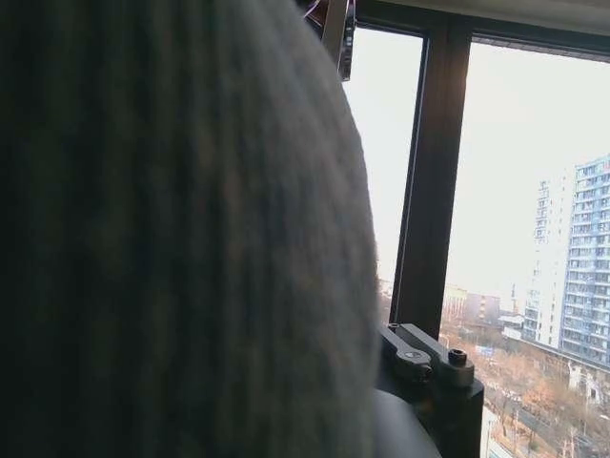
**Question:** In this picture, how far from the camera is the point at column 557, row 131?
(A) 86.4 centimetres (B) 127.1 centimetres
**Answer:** B

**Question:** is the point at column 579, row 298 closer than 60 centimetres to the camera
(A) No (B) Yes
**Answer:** A

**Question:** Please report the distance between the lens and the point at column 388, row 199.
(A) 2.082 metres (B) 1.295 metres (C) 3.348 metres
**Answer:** B

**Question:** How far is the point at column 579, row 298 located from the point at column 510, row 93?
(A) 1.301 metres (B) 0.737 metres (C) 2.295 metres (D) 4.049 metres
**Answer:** B

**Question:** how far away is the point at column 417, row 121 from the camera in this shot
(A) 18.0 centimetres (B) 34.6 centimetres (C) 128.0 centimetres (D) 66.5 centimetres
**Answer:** C

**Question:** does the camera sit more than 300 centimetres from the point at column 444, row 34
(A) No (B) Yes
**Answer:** A

